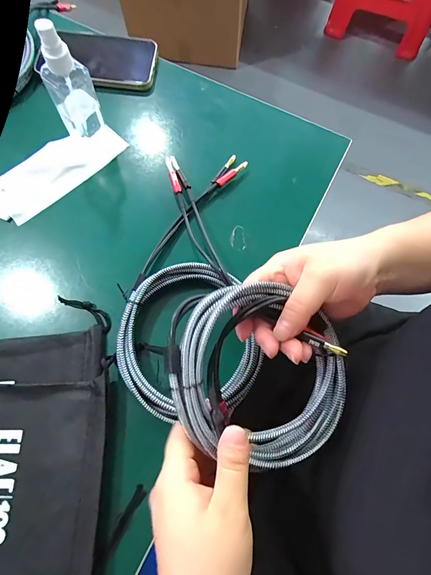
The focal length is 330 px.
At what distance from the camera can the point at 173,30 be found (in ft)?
4.072

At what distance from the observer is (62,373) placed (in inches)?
12.54

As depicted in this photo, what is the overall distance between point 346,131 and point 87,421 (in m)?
1.441

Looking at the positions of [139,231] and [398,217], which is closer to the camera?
[139,231]

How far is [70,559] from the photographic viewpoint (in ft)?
0.875

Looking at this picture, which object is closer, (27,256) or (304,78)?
(27,256)

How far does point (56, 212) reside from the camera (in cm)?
37.6

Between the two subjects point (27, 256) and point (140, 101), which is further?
point (140, 101)

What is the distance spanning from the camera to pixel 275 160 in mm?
394

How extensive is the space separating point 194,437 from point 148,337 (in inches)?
5.00

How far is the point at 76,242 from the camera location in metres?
0.365

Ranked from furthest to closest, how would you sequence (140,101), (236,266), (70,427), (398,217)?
(398,217) > (140,101) > (236,266) > (70,427)

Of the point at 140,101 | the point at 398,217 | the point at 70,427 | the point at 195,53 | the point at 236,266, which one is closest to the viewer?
the point at 70,427

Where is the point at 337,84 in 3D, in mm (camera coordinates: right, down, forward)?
(483, -802, 1309)

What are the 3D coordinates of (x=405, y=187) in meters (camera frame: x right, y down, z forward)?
(0.700, -0.367, 1.214)

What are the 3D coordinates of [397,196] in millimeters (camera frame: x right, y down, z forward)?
(661, -331, 1203)

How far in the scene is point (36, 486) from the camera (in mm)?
291

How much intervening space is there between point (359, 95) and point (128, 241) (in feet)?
4.409

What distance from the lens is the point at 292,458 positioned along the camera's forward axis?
26.0 centimetres

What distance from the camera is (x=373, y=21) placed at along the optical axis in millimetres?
1398

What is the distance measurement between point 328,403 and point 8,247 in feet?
1.188

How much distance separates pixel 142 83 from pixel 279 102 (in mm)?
1175

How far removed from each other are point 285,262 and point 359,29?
171.7cm
